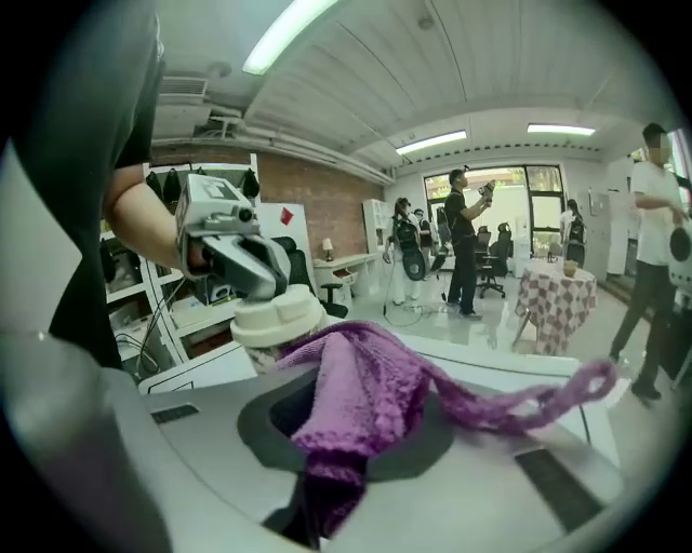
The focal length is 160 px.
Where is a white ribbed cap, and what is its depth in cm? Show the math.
Location: (277, 321)
Endpoints: (271, 300), (284, 343)
Apparent span = √((284 − 271)² + (343 − 300)²) = 45 px
Actual span ≈ 3.4 cm
Depth = focal length × actual span / apparent span = 160 × 3.4 / 45 = 12.1 cm
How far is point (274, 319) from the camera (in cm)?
11.6
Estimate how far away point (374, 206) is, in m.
3.63
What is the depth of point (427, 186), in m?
3.86
